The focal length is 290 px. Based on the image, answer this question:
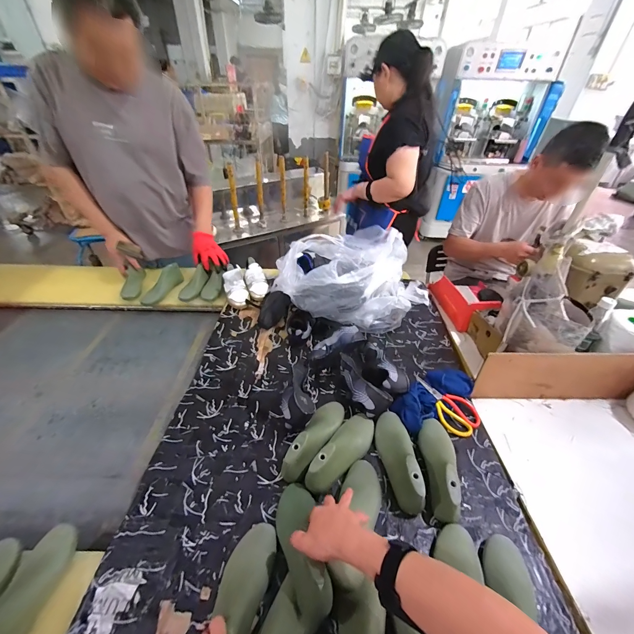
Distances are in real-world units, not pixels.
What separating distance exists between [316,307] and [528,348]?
1.928ft

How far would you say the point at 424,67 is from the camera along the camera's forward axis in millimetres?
1146

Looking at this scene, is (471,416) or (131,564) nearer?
(131,564)

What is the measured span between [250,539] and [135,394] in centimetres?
52.5

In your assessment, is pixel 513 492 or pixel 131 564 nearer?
pixel 131 564

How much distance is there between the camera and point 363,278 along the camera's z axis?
2.941 ft

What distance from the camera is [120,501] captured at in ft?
2.134

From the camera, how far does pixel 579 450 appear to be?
729 mm

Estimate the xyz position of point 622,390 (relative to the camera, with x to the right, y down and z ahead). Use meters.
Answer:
(0.817, 0.196, 0.787)

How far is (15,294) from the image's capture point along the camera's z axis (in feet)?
3.519

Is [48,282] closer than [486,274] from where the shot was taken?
Yes

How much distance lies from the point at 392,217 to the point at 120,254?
1141mm

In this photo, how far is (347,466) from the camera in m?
0.631

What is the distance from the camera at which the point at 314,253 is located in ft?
3.619

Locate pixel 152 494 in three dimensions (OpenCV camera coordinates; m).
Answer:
(-0.335, 0.362, 0.602)

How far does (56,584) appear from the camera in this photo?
0.505 meters

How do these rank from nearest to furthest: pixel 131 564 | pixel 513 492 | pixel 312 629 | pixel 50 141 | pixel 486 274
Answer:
pixel 312 629 < pixel 131 564 < pixel 513 492 < pixel 50 141 < pixel 486 274

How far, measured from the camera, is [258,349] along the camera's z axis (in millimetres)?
922

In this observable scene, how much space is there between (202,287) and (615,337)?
129.4 centimetres

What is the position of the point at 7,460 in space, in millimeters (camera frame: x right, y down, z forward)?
(-738, 342, 702)

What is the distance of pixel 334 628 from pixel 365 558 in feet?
0.699

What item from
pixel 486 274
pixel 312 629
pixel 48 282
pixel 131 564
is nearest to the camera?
pixel 312 629

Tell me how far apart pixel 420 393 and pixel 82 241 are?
208.1 centimetres
